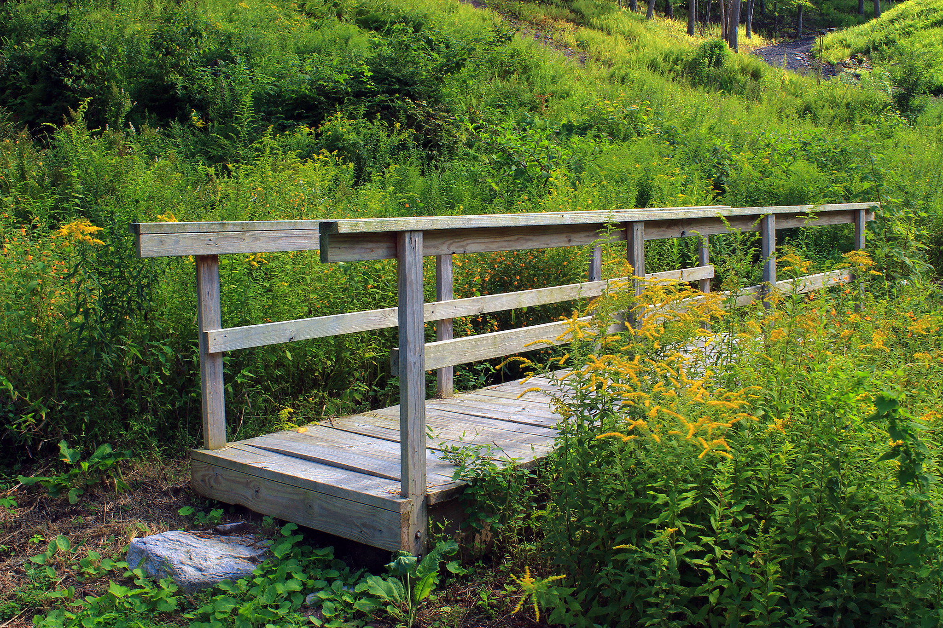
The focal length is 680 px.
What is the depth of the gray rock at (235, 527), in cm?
380.5
